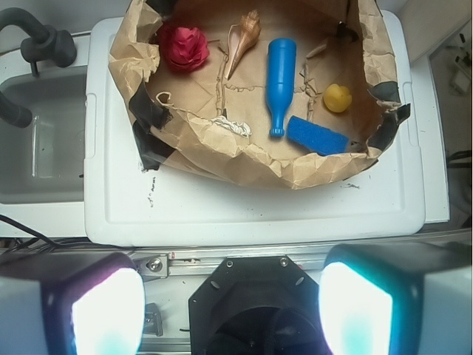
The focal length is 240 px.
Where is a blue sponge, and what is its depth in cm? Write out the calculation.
Location: (318, 136)
Edge pixels: (287, 126), (345, 150)
Size in pixels = sqrt((345 - 287)^2 + (150 - 126)^2) = 63 px
Real size ≈ 7.2 cm
Depth = focal length * real size / size in pixels = 240 * 7.2 / 63 = 27.4 cm
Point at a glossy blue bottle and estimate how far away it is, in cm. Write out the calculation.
Location: (278, 84)
Edge pixels: (277, 137), (283, 39)
Size in pixels = sqrt((283 - 277)^2 + (137 - 39)^2) = 98 px
Real size ≈ 11.7 cm
Depth = focal length * real size / size in pixels = 240 * 11.7 / 98 = 28.7 cm
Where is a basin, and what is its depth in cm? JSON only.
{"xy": [55, 140], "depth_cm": 32.9}
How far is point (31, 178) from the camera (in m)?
0.33
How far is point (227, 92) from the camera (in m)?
0.31
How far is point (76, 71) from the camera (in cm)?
32.2
